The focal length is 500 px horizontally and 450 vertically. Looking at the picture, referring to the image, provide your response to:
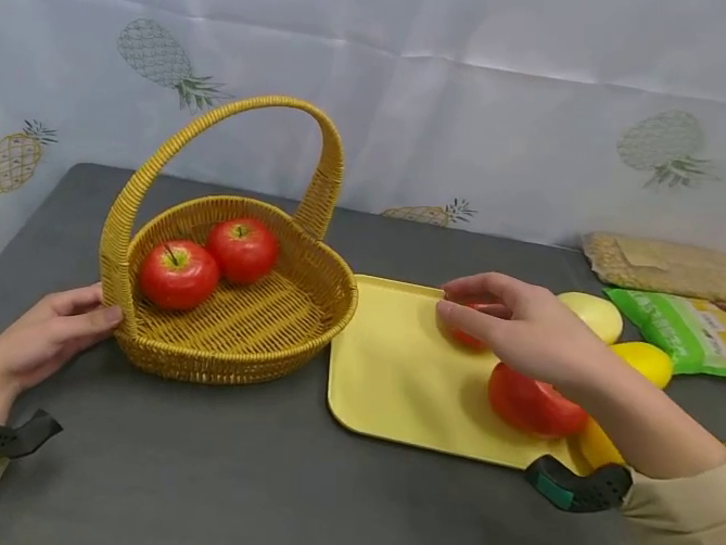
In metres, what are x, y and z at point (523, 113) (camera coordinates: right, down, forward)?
(0.186, -0.212, 0.648)

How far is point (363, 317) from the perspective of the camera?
606mm

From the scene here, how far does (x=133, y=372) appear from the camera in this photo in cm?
48.6

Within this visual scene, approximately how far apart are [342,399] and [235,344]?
125 millimetres

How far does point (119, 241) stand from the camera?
0.339 m

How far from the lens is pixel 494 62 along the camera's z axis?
1.910ft

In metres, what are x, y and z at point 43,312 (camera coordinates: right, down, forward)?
(-0.280, 0.044, 0.398)

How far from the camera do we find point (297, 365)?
52.2 cm

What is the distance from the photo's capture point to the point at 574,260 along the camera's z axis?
0.809 metres

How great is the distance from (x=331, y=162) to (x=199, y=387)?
28.8cm

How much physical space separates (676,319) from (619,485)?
15.53 inches

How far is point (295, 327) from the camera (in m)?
0.574

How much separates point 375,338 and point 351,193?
0.850 feet

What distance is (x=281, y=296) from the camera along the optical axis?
59.6 cm

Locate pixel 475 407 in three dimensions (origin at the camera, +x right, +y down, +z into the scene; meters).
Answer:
(0.107, 0.150, 0.568)

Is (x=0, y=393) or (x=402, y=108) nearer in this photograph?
(x=0, y=393)

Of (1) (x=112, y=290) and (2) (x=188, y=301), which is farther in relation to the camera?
(2) (x=188, y=301)

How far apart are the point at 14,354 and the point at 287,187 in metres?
0.439

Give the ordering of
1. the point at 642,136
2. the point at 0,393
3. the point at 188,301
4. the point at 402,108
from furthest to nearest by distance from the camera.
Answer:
1. the point at 642,136
2. the point at 402,108
3. the point at 188,301
4. the point at 0,393

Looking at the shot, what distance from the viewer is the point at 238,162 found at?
2.255ft

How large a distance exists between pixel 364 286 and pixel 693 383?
0.373 meters

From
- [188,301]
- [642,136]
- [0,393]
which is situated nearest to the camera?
[0,393]
